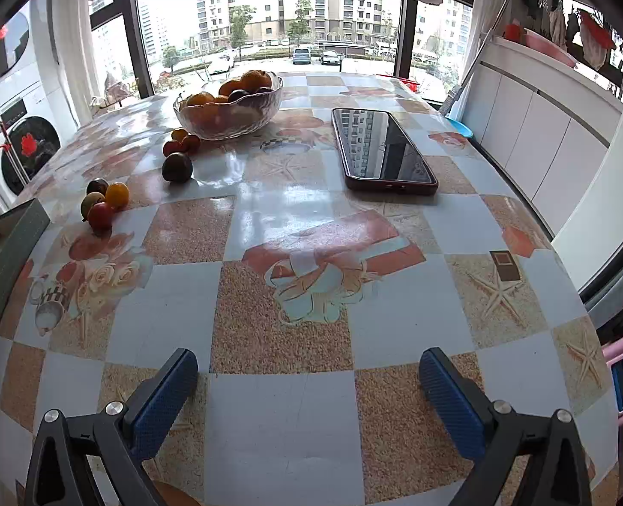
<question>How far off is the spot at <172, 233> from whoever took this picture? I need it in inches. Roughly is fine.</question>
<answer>6 inches</answer>
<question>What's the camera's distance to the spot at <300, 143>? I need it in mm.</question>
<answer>240 millimeters</answer>
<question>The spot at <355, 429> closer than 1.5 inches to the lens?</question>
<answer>no</answer>
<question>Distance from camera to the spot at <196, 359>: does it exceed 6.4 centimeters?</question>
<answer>yes</answer>
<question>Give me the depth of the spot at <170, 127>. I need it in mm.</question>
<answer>300 millimeters</answer>
